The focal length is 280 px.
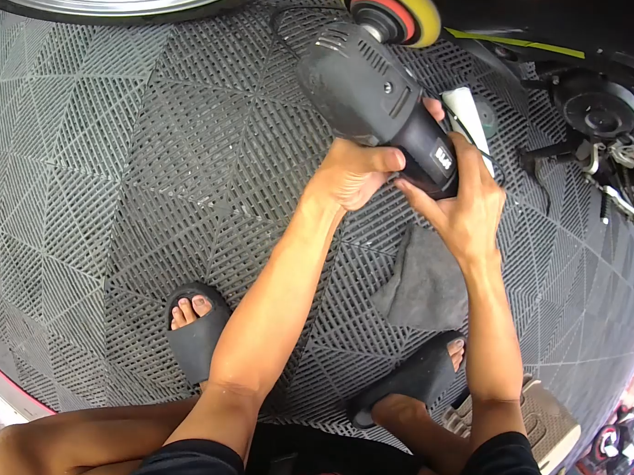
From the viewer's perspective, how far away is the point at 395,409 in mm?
448

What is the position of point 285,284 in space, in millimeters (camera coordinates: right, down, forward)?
(-31, 48, 284)

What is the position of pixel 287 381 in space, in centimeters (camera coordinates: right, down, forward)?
(-5.0, 28.5, 50.9)

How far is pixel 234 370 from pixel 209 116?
0.39 m

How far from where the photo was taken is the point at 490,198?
0.24 metres

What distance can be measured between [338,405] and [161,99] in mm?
696

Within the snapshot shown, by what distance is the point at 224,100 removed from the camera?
41.6 centimetres

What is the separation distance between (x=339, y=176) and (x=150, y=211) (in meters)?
0.34

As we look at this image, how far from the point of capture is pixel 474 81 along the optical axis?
0.46m

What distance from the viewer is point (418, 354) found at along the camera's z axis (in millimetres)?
513

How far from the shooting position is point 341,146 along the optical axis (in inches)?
9.97

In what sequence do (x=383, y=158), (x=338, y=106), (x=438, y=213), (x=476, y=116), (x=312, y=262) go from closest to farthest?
(x=338, y=106), (x=383, y=158), (x=438, y=213), (x=312, y=262), (x=476, y=116)

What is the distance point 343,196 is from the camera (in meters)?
0.28

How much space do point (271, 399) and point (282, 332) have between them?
0.33 m

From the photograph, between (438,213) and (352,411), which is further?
(352,411)

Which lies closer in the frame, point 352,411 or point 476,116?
point 476,116

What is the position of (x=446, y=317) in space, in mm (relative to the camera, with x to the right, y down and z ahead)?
(258, 155, 498)

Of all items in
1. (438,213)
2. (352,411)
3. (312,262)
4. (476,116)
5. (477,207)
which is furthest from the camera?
(352,411)

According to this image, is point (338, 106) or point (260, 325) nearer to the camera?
point (338, 106)

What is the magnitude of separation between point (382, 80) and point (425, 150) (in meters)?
0.08

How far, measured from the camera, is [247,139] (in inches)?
16.94

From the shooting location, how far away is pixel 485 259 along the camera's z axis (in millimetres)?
267

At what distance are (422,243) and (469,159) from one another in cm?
25.0
